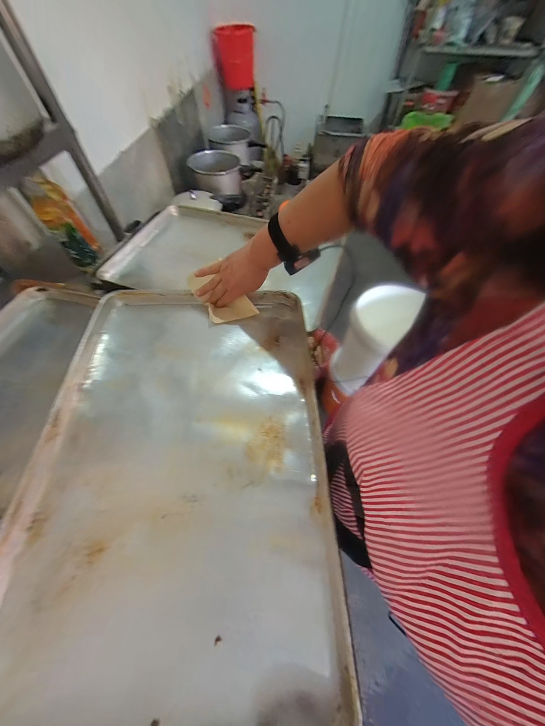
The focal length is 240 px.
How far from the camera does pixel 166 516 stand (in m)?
0.318

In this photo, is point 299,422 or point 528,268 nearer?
point 528,268

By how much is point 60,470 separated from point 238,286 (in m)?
0.394

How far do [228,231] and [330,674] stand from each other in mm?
946

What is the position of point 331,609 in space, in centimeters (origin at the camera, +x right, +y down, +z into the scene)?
(6.8, 28.5, 27.5)

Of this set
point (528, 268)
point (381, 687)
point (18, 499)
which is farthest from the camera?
point (381, 687)

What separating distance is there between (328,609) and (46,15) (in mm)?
2260

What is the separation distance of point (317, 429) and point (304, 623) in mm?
218

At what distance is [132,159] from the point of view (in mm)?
1229

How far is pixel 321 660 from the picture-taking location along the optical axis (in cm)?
25.8

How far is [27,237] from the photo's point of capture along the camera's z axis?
779 mm

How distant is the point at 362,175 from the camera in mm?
271

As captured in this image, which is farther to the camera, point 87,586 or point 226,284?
point 226,284

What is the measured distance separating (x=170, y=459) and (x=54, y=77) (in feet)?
6.992

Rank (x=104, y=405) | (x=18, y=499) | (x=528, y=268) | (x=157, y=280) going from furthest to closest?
(x=157, y=280) → (x=104, y=405) → (x=18, y=499) → (x=528, y=268)

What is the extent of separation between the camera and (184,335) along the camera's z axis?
1.543 feet

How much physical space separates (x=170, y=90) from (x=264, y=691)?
8.145ft

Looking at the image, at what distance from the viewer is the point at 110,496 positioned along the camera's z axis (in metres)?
0.328

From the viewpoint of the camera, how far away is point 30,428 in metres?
0.413

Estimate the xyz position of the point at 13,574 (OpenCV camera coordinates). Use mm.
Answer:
(-309, 254, 285)

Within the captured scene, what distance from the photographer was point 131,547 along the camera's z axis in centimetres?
29.8

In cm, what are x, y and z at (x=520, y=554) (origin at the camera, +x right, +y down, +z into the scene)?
(15.1, 11.7, 14.5)

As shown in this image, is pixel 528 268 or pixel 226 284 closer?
pixel 528 268
